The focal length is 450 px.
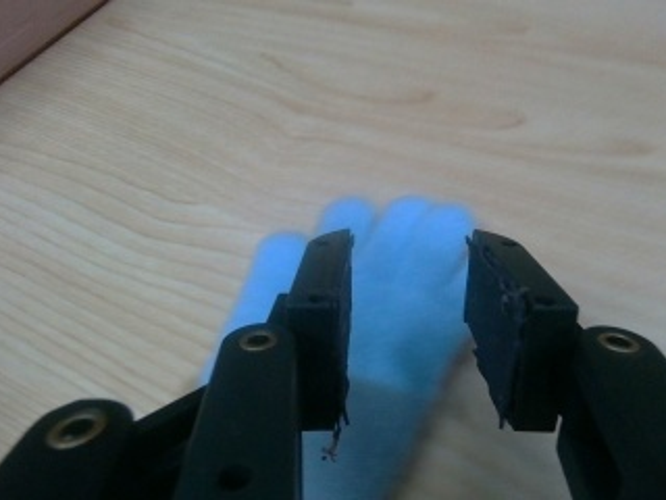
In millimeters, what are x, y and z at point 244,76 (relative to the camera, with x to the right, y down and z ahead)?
(-45, -89, 235)

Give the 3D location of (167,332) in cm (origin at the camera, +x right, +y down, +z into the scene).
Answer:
(-5.7, 2.9, 16.3)

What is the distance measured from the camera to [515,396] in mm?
72

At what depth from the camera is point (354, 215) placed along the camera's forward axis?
175mm

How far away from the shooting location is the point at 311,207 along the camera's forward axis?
0.182 metres

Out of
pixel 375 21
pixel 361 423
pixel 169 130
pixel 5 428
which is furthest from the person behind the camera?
pixel 375 21

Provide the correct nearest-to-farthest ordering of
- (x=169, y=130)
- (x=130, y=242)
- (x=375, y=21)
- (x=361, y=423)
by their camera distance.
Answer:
(x=361, y=423)
(x=130, y=242)
(x=169, y=130)
(x=375, y=21)

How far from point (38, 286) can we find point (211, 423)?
0.533 ft

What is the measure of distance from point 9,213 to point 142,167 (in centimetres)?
6.0

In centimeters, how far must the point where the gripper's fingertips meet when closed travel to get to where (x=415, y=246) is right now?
4.8

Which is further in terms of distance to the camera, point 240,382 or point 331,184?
point 331,184

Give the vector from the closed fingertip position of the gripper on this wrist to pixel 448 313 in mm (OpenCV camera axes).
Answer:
(17, 13, 21)

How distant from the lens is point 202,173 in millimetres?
202

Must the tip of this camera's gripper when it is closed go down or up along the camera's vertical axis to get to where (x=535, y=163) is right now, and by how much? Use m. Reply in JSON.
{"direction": "up", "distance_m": 0.041}

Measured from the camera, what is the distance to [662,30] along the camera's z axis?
0.204 meters

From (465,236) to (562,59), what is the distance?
11.4 cm

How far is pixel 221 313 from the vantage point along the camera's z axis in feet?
0.534

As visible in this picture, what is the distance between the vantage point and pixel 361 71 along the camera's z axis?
0.223 meters

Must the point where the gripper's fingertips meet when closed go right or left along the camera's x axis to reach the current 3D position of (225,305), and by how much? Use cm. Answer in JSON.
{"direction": "left", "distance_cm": 5.5}

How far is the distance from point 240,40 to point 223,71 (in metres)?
0.027

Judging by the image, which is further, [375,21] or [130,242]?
[375,21]

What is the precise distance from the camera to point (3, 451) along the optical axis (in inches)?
5.90

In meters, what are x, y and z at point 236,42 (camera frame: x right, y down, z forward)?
(-0.053, -0.115, 0.254)

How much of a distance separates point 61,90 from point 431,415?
0.834ft

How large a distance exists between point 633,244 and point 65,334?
203 millimetres

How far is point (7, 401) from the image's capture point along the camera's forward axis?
159mm

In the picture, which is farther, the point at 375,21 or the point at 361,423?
the point at 375,21
